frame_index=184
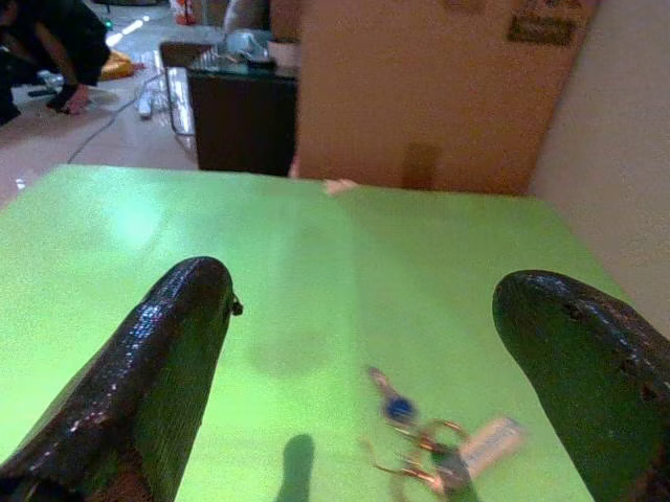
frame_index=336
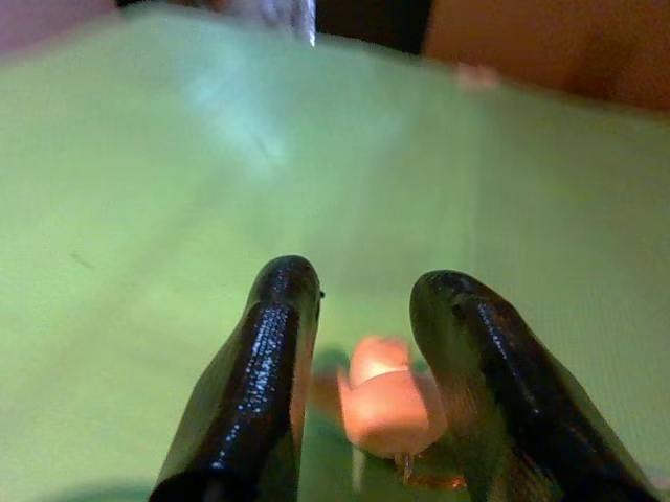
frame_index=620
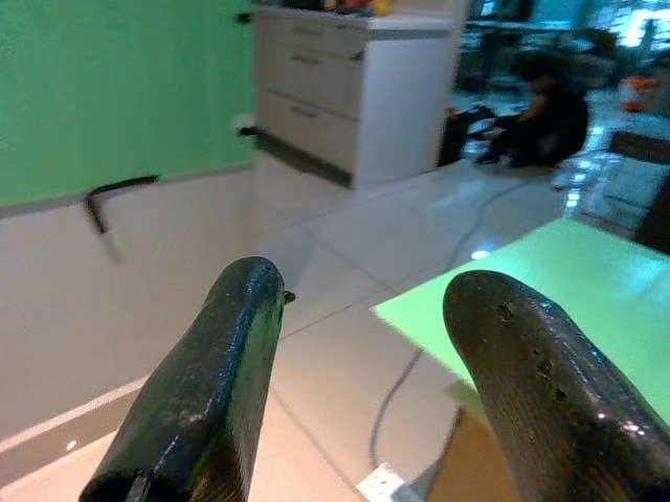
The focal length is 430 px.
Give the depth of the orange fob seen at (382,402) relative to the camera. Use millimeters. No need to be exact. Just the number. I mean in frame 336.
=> 115
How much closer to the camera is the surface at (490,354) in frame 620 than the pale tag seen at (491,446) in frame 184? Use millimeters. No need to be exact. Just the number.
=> 171
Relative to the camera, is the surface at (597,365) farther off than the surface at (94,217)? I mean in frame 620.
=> No.
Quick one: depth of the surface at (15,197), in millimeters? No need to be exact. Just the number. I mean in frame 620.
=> 627
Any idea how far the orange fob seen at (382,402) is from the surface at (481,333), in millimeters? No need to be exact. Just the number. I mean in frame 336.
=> 54
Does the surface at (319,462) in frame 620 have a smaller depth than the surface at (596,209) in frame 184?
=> No.
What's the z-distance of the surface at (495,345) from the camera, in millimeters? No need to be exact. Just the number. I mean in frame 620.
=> 81
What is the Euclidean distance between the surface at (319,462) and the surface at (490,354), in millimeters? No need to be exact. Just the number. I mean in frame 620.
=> 902
